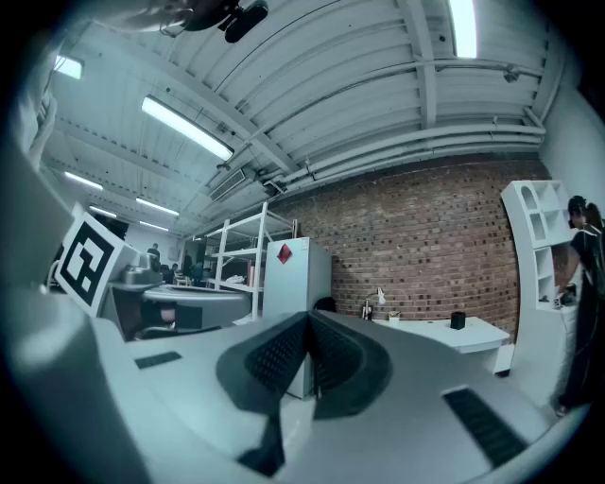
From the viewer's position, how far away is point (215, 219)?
396.7cm

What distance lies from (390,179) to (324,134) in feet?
3.390

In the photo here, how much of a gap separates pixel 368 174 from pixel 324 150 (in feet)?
2.383

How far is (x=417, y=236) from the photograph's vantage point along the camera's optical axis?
1265 mm

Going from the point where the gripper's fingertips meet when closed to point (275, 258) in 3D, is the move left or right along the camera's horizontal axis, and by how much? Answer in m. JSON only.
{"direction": "left", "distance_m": 0.295}

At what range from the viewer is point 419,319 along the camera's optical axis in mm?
1060

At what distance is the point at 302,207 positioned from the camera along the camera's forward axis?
7.310 ft

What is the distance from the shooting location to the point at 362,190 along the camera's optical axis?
173.8cm

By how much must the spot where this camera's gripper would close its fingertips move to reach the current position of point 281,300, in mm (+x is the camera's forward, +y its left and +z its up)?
(1124, 221, -480)

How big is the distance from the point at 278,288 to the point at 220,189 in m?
2.352

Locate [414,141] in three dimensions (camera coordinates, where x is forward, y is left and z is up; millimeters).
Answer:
(1177, -1209, 1121)

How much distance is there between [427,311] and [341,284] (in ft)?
3.104

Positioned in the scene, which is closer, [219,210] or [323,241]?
[323,241]

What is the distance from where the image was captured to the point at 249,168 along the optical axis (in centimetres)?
219.0

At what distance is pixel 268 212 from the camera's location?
1.666 m

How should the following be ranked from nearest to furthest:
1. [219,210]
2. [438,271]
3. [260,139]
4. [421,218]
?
1. [438,271]
2. [421,218]
3. [260,139]
4. [219,210]

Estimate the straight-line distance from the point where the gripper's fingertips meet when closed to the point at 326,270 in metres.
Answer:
1.450

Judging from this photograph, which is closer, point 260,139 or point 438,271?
point 438,271

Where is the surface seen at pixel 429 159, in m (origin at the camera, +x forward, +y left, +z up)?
(1.306, -1.535, 1.024)

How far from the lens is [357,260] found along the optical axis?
1.564 meters

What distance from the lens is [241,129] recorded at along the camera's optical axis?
4.475ft

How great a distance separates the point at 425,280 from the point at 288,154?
2398 millimetres

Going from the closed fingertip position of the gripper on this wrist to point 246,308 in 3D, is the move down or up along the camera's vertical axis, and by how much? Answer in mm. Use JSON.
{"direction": "down", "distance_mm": 20}

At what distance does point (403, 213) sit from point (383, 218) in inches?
9.12

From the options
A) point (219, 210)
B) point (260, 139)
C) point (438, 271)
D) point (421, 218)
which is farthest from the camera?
point (219, 210)

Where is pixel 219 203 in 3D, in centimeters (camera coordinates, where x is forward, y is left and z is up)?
(289.9, 196.0, 85.3)

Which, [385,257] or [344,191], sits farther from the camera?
[344,191]
